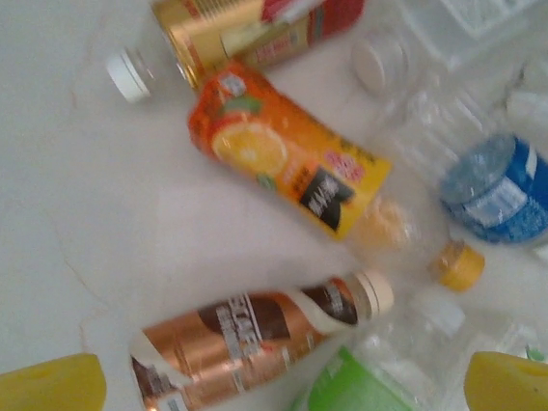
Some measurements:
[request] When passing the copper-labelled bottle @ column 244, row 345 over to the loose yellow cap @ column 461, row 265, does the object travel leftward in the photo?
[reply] no
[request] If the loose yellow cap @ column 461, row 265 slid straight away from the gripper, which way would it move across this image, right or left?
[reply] right
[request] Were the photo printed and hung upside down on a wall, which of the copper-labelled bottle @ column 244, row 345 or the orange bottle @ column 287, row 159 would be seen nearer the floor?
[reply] the orange bottle
